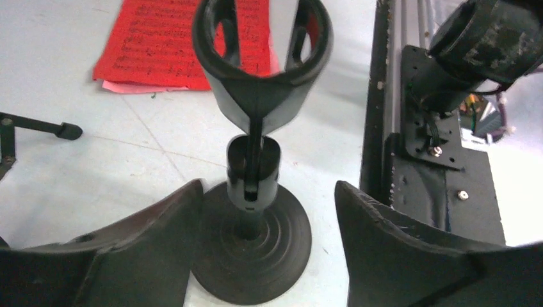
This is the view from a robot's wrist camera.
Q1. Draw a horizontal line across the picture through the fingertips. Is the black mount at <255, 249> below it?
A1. yes

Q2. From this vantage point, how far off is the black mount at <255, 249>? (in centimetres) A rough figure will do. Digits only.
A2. 23

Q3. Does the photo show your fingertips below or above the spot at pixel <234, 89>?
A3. below

